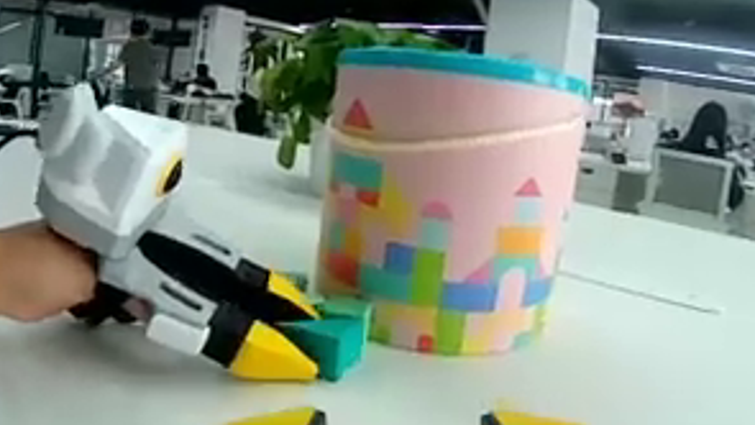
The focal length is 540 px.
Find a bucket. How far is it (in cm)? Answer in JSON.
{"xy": [451, 147], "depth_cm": 33.8}
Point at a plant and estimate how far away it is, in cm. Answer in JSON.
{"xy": [298, 70], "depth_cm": 82.5}
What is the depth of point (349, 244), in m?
0.377
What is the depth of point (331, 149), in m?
0.401
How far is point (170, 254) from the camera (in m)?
0.303
